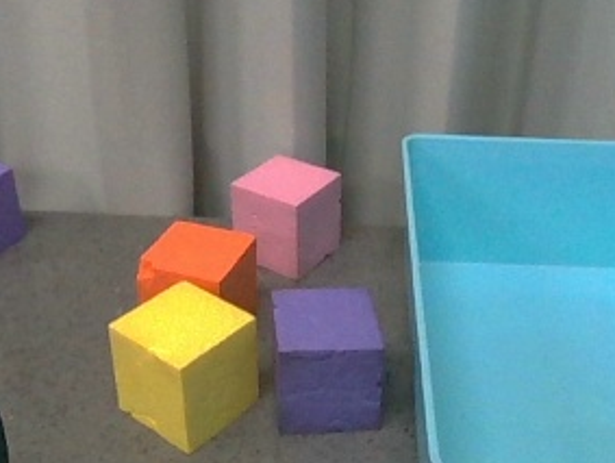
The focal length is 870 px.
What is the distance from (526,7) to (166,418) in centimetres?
42.8

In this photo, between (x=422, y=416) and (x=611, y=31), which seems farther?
(x=611, y=31)

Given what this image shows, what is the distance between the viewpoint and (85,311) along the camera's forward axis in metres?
0.59

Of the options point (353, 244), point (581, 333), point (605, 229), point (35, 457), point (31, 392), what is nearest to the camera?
point (35, 457)

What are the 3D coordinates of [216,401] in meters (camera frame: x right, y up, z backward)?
(-0.051, -0.095, -0.481)

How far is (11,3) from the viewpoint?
652mm

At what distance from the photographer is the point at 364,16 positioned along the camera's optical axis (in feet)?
2.22

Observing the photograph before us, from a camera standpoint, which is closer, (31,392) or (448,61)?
(31,392)

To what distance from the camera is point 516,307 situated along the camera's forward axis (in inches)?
23.80

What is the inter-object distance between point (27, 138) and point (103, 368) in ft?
0.83

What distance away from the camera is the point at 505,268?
65.0 cm

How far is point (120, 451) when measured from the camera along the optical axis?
479 millimetres

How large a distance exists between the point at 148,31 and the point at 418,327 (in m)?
0.34

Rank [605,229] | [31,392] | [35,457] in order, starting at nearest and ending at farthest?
[35,457], [31,392], [605,229]

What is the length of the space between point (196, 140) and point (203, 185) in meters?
0.04

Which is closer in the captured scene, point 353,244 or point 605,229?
point 605,229

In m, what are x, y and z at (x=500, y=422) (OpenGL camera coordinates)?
(0.111, -0.110, -0.502)

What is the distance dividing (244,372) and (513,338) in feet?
0.62

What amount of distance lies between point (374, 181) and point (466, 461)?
31.4 centimetres

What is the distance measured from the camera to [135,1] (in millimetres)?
628

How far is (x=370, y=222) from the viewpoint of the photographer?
75.2 centimetres

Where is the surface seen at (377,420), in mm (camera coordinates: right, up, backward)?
(39, -107, -492)

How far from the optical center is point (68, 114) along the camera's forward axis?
0.69m
